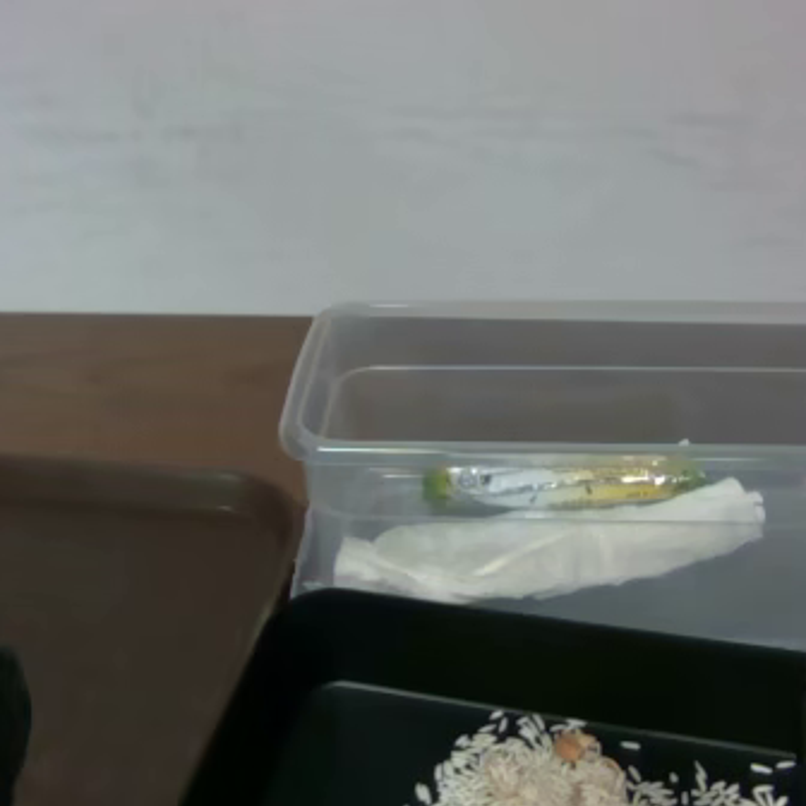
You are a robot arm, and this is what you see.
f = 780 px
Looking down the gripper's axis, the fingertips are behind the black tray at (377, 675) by 6 inches.
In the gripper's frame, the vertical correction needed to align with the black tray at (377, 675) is 6 inches down.
